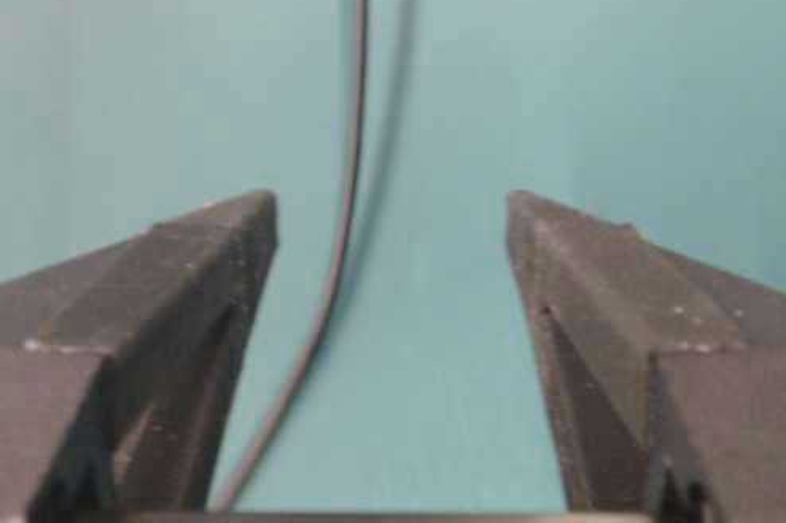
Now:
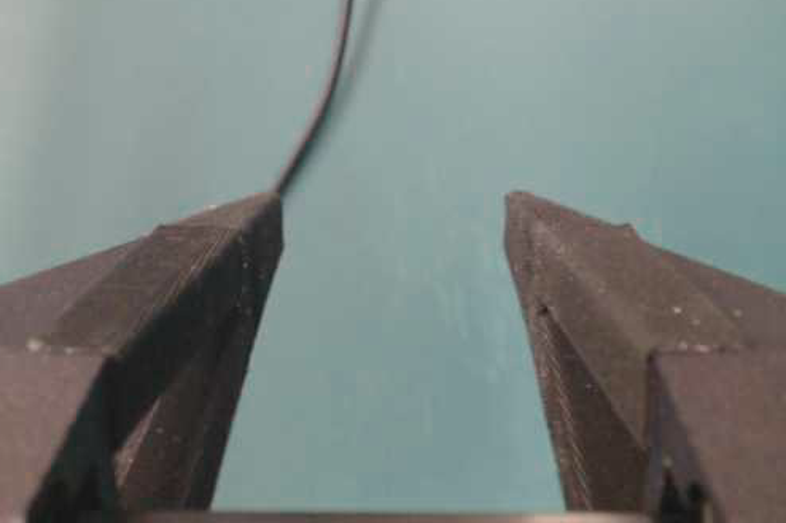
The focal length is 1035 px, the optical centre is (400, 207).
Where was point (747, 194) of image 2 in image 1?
out of view
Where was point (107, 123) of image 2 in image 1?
hidden
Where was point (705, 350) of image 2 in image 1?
on the gripper
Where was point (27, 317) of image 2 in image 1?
on the gripper
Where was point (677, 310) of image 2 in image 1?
on the gripper
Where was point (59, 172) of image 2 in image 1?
out of view
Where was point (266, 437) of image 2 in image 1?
out of view
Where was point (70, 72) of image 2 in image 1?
out of view
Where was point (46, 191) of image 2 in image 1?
out of view
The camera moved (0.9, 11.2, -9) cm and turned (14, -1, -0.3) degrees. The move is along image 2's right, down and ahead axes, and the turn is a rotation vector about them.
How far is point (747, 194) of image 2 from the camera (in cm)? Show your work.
Match in image 1: out of view, so can't triangulate
Estimated depth ≈ 30.8 cm
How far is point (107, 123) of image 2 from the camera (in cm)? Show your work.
Match in image 1: hidden, so can't triangulate
Estimated depth ≈ 33.6 cm
